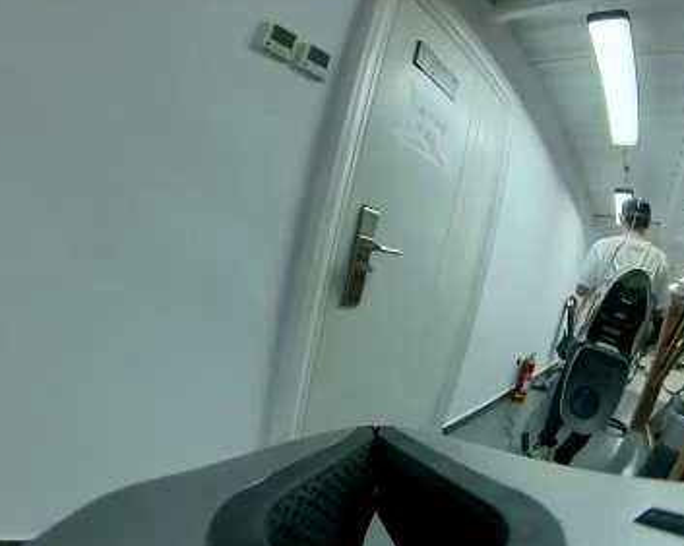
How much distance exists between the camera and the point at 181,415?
0.77 meters

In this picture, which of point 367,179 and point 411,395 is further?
point 411,395

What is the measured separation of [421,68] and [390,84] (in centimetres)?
22.6

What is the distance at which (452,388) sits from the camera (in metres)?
1.72

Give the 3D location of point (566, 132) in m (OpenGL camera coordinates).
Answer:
(2.391, 1.578, -2.496)

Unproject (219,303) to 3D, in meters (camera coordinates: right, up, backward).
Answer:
(-0.344, -0.082, -0.799)

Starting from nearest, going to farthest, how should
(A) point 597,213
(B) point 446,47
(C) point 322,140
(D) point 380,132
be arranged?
(C) point 322,140 → (D) point 380,132 → (B) point 446,47 → (A) point 597,213

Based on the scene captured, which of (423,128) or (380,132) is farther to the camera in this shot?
(423,128)

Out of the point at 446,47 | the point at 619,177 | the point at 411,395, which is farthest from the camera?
the point at 619,177

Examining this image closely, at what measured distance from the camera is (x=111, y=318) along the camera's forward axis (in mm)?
629

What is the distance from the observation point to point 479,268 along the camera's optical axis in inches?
66.01

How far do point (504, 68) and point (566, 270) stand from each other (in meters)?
3.08

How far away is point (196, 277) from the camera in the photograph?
0.75 metres

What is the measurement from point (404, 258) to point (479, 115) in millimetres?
968

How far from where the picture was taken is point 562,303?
3592 mm

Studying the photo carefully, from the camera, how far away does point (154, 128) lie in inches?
24.23

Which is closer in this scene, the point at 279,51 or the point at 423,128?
the point at 279,51

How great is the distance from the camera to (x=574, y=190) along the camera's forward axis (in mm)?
3078

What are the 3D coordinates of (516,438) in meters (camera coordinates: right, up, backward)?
(1.382, -1.334, -1.897)

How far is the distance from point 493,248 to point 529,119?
1.15 metres

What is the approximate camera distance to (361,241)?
1050 millimetres

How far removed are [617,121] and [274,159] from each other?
241.8cm

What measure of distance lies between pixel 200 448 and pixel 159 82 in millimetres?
1042
